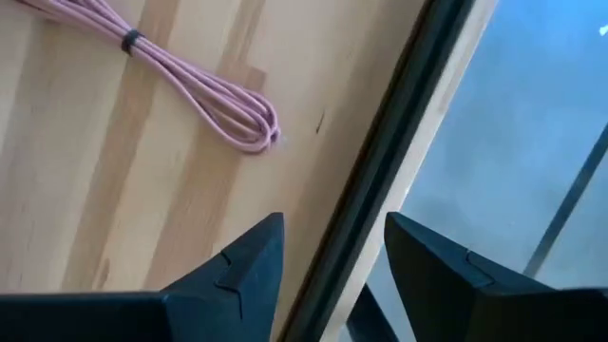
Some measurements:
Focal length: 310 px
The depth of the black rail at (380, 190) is 19.3 cm.
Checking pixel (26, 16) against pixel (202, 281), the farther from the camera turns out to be pixel (26, 16).
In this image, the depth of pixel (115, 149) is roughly 17.1 cm.
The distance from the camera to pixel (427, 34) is 17.7 cm.
